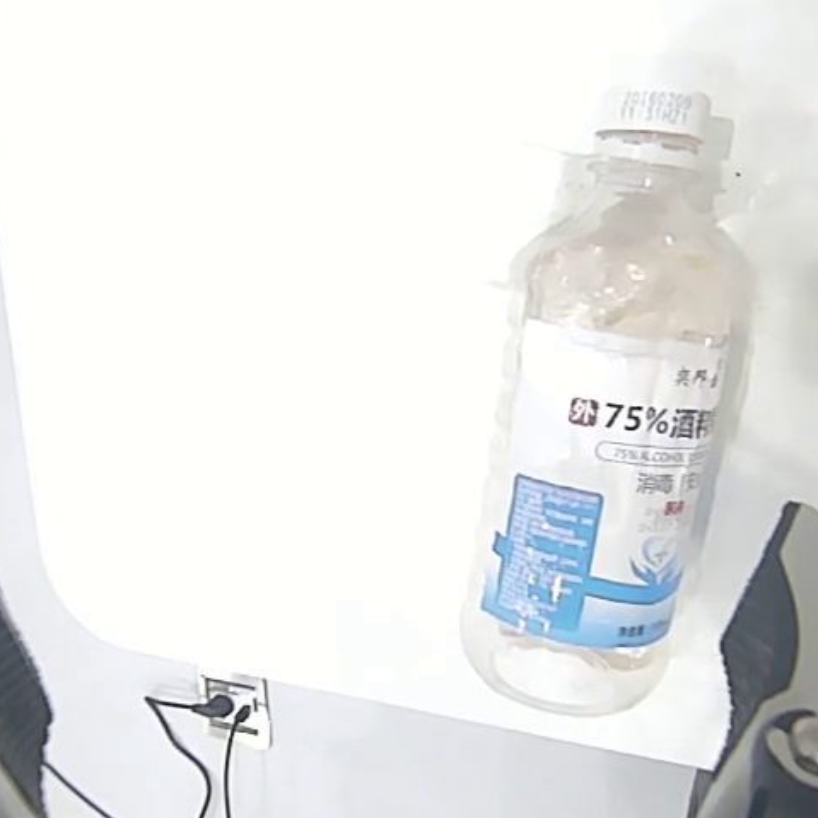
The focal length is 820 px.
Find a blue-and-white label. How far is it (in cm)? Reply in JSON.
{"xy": [615, 422], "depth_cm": 21.9}
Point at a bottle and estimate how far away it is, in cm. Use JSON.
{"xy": [631, 296], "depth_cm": 21.2}
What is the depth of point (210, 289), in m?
0.33
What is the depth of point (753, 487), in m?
0.27
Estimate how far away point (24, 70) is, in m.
0.34
